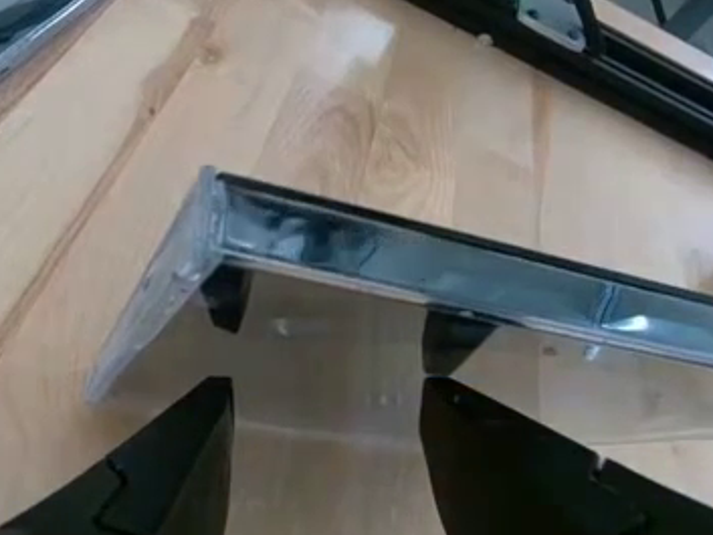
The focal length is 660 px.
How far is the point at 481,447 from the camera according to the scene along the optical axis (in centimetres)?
8.6

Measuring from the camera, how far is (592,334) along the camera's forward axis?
3.52 inches

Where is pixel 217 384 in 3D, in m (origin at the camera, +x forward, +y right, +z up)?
(0.099, -0.022, -0.018)

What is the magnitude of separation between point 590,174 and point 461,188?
4.13 inches

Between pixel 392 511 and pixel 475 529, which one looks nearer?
pixel 475 529

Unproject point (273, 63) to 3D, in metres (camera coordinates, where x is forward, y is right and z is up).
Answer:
(0.327, -0.042, 0.101)

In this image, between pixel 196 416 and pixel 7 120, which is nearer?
pixel 196 416

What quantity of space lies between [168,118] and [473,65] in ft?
0.713

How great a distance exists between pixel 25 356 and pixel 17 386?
10mm

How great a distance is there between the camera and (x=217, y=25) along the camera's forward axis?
0.326 m

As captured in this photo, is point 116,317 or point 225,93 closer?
point 116,317

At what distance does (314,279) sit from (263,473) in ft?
0.447

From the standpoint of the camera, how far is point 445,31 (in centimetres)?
43.1

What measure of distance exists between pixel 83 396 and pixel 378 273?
13.9cm

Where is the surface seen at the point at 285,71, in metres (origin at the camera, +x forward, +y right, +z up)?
(0.328, -0.036, 0.097)

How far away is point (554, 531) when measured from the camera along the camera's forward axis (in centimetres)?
7.0

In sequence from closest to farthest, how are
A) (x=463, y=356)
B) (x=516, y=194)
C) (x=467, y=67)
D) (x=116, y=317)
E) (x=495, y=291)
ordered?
(x=495, y=291) → (x=463, y=356) → (x=116, y=317) → (x=516, y=194) → (x=467, y=67)

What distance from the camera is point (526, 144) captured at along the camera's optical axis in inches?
15.26

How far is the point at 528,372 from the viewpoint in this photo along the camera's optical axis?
0.111 m

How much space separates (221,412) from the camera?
0.290 ft

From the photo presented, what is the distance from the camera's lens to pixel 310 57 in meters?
0.345

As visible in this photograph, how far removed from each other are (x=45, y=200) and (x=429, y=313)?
179mm

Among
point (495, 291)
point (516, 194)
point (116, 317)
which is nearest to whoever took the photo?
point (495, 291)
